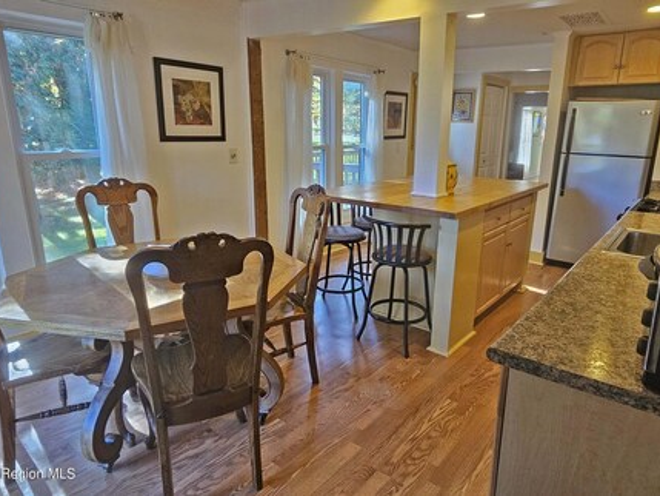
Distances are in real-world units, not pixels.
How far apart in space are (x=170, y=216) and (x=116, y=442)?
209cm

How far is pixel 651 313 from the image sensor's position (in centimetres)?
90

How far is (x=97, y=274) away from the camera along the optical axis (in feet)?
6.58

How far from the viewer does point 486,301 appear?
3202 mm

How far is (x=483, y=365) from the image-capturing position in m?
2.62

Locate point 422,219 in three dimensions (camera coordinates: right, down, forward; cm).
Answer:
(60, -18, 282)

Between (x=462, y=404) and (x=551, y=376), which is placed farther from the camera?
(x=462, y=404)

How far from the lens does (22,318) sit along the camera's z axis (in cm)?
158

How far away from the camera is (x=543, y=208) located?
4.47 meters

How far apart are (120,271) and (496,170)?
5818 millimetres

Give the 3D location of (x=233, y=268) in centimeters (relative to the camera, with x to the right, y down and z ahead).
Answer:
(-30, 7, 143)

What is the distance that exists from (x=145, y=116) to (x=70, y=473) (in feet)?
7.82

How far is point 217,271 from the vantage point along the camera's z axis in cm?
140

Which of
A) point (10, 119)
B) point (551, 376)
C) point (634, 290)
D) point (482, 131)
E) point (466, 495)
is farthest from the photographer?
point (482, 131)

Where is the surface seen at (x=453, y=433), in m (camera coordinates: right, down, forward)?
(0.58, 0.87, 2.05)

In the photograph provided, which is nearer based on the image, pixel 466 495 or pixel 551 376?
pixel 551 376

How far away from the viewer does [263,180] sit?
13.6 feet

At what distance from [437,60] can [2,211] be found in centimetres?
280

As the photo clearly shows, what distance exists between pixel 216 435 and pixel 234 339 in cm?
52

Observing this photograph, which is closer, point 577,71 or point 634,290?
point 634,290

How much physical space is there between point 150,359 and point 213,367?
206mm

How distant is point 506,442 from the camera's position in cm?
105

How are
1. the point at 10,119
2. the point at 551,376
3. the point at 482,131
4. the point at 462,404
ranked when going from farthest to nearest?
1. the point at 482,131
2. the point at 10,119
3. the point at 462,404
4. the point at 551,376
